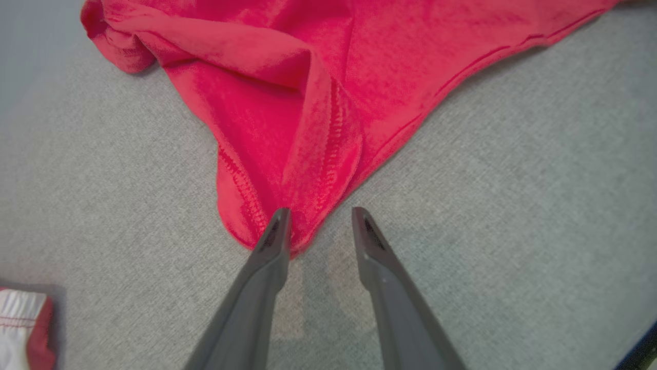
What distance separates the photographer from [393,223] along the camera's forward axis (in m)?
0.12

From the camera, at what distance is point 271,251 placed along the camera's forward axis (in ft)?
0.28

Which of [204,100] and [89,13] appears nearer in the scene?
[204,100]

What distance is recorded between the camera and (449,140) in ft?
0.41

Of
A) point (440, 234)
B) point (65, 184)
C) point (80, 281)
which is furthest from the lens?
point (65, 184)

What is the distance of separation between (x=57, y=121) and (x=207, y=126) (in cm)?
14.7

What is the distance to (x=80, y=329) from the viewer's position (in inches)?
5.31

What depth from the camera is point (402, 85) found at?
13.4 centimetres

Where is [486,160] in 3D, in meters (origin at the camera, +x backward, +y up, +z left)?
(-0.123, 0.017, -0.078)

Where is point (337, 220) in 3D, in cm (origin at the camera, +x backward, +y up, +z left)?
(-12.7, -1.2, -0.5)

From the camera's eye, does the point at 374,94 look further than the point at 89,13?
No

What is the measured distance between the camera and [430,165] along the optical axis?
0.411 feet

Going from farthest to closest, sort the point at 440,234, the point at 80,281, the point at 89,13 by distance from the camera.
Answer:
1. the point at 89,13
2. the point at 80,281
3. the point at 440,234

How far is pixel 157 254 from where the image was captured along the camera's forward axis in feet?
0.45

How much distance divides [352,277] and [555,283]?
9.1cm

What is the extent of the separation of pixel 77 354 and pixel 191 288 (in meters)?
0.08

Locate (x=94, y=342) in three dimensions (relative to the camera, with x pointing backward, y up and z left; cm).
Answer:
(-13.2, -8.1, 12.8)

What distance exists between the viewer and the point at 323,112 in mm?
124

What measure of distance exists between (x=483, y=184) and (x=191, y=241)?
0.15 m

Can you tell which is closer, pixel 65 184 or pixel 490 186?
pixel 490 186

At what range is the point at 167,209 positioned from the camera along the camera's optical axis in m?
0.14

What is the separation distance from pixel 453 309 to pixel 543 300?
4.0 cm

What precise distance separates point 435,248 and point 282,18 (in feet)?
0.51
